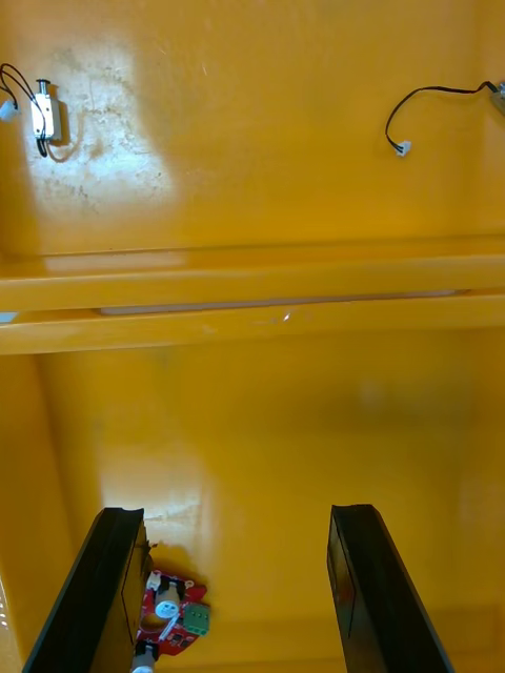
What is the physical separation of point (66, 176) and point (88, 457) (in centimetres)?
17.1

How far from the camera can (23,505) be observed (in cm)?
22.9

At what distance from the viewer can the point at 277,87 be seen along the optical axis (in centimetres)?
21.4

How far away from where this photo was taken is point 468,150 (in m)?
0.222

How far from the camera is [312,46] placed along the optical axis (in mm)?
210

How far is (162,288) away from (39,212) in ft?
0.349

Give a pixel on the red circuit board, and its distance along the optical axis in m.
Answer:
[169,620], 0.288 m

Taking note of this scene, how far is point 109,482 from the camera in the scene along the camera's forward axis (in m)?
0.269

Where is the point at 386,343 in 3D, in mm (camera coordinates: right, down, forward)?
(87, 10, 248)

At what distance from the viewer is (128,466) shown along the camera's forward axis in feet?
0.873

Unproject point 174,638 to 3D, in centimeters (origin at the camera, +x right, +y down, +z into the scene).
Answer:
(-4.9, 22.4, 29.3)

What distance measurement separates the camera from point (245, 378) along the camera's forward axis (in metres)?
0.252

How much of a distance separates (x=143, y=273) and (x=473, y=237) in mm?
184

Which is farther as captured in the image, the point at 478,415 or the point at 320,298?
the point at 478,415

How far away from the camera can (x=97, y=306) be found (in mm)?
177

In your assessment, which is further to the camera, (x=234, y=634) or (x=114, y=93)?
(x=234, y=634)

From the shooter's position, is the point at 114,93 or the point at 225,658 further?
the point at 225,658

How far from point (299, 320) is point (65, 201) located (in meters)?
0.147
